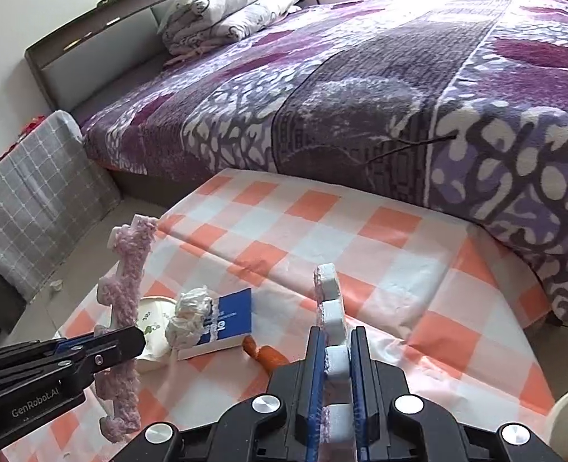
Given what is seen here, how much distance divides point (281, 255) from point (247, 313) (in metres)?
0.089

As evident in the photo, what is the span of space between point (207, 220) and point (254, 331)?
0.223 m

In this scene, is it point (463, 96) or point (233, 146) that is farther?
point (233, 146)

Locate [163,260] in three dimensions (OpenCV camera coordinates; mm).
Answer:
(-177, 40, 482)

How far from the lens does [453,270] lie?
0.315 meters

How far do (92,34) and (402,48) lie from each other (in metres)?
1.723

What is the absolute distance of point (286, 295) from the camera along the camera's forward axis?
1.153 ft

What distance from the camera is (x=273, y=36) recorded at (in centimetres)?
125.9

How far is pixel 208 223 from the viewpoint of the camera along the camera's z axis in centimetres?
50.9

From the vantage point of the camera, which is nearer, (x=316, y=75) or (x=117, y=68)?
(x=316, y=75)

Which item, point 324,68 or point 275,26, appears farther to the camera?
point 275,26

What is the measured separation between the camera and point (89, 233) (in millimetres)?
1349

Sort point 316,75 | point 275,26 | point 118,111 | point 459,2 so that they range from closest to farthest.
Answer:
point 316,75 → point 459,2 → point 118,111 → point 275,26

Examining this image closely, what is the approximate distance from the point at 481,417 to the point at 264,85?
65.4 centimetres

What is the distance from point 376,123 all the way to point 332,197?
0.116m

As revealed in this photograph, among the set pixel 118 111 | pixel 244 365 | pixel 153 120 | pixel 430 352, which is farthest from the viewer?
pixel 118 111

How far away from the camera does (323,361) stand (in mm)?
101

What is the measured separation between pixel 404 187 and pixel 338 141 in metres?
0.114

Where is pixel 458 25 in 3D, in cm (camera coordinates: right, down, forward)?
(39.3, -50.8, 64.3)

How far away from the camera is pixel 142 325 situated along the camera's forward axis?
14.20 inches

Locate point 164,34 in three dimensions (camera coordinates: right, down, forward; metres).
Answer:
(-0.715, -1.104, 1.641)

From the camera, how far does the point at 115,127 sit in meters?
1.070

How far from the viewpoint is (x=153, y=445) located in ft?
0.208
